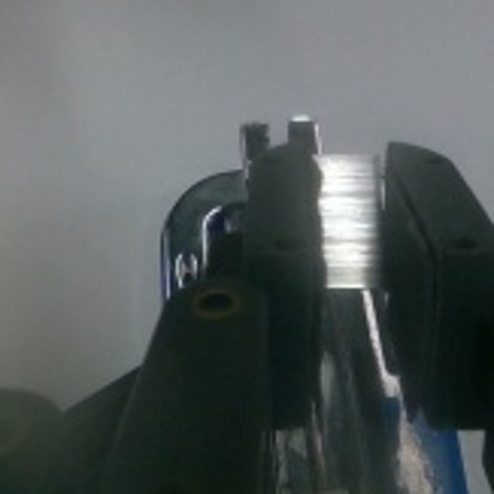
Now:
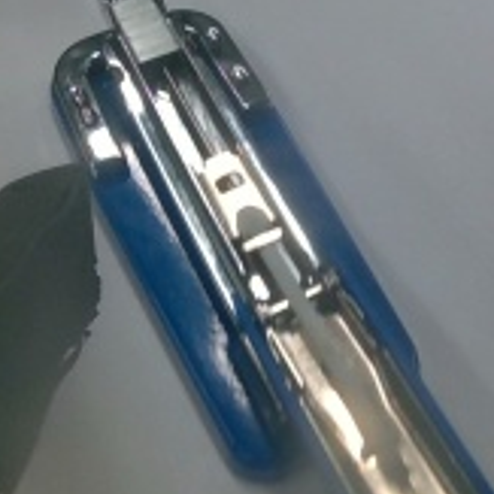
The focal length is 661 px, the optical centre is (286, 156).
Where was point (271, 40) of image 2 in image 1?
hidden
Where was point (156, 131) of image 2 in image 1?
hidden
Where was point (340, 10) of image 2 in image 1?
out of view
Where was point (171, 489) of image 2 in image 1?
out of view
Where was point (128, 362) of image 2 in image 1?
out of view
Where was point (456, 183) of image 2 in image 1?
out of view
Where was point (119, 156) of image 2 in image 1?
hidden
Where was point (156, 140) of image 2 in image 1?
hidden
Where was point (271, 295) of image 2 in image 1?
out of view
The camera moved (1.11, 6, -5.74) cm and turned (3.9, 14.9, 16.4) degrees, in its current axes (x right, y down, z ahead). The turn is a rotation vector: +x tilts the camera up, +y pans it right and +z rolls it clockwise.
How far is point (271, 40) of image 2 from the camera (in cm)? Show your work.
Match in image 1: hidden, so can't triangulate
Depth by eye ≈ 22.2 cm
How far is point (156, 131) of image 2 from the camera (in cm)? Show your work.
Match in image 1: hidden, so can't triangulate
Depth by eye ≈ 16.8 cm
